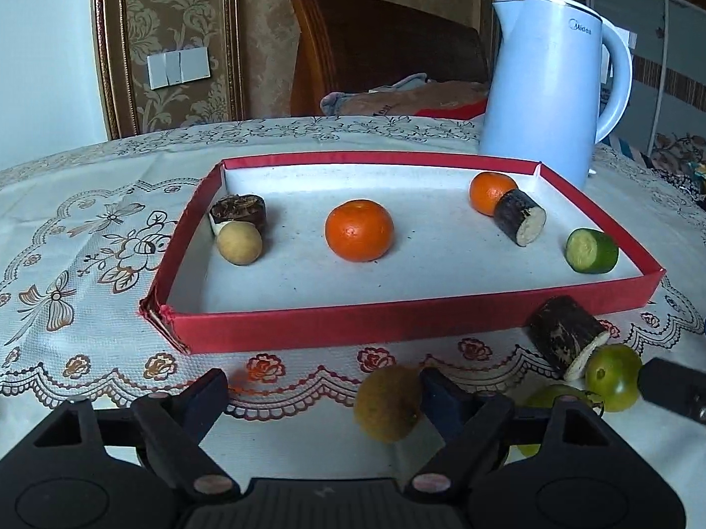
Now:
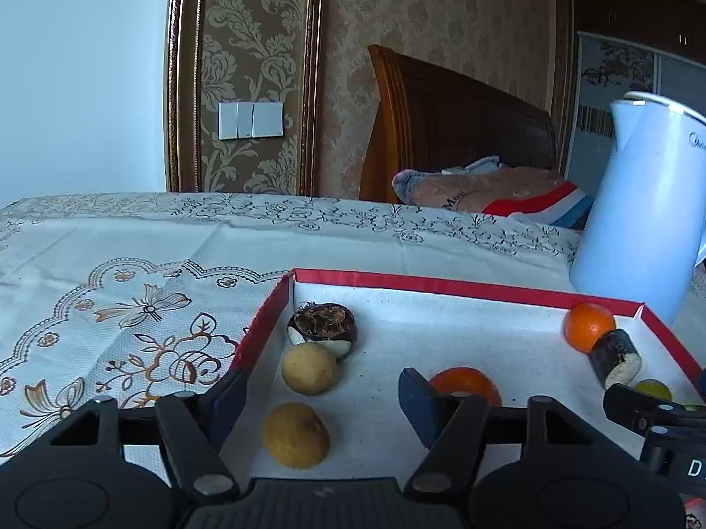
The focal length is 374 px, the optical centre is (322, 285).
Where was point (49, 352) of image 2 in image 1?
[34, 266]
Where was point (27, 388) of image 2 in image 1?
[20, 294]
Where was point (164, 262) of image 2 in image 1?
[118, 187]
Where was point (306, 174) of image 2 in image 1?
[236, 109]
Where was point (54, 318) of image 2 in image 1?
[34, 245]
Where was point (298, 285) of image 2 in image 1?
[227, 171]
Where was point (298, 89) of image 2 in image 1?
[220, 32]
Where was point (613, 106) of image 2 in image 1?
[496, 4]
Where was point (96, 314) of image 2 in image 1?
[68, 233]
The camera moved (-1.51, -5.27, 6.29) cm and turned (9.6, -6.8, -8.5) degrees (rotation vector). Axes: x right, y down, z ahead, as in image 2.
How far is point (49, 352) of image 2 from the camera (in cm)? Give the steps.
Same point in image 1: (34, 266)
Lens distortion: too large to triangulate
Estimated depth ~ 20.7 cm
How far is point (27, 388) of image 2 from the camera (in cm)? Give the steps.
Same point in image 1: (20, 294)
Lens distortion: too large to triangulate
Estimated depth ~ 17.4 cm
